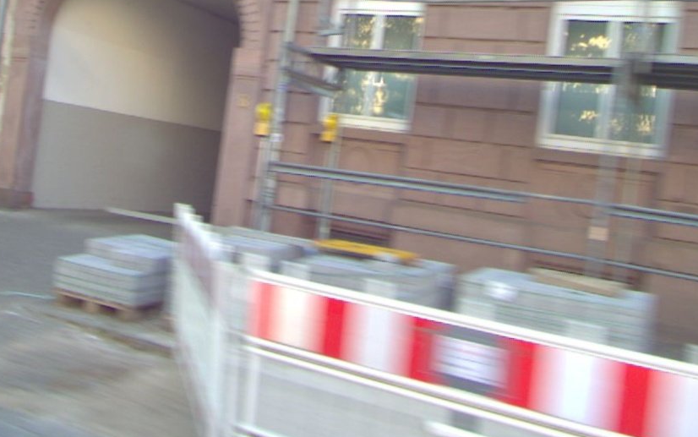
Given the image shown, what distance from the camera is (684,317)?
8.45 metres

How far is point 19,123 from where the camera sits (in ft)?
38.9

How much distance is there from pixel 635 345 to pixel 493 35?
4.24 m

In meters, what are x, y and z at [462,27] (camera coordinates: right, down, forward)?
(1.21, -2.02, 9.23)

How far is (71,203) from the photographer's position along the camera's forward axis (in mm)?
13262

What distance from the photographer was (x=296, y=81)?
396 inches

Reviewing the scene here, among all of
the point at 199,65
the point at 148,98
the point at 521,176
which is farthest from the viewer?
the point at 199,65

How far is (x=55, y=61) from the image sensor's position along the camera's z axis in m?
12.5

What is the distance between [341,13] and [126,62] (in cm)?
546

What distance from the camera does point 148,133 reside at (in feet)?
48.9

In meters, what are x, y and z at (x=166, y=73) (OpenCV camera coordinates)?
(-3.41, -2.59, 15.16)

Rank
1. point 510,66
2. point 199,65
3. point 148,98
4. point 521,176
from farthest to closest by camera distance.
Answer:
point 199,65, point 148,98, point 521,176, point 510,66

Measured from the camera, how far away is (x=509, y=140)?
29.7ft

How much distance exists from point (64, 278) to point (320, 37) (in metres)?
3.63

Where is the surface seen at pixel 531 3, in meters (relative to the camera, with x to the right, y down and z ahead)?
(1.67, -1.94, 7.98)

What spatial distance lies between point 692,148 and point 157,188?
9.78 m

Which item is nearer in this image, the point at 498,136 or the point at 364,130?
the point at 498,136

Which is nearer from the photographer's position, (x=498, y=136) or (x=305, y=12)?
(x=498, y=136)

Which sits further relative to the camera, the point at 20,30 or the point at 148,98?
the point at 148,98

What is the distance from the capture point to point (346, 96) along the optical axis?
9.48 metres

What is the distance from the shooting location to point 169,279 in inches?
276

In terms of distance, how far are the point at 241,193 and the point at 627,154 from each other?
4381mm

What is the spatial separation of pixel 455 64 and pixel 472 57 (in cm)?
40
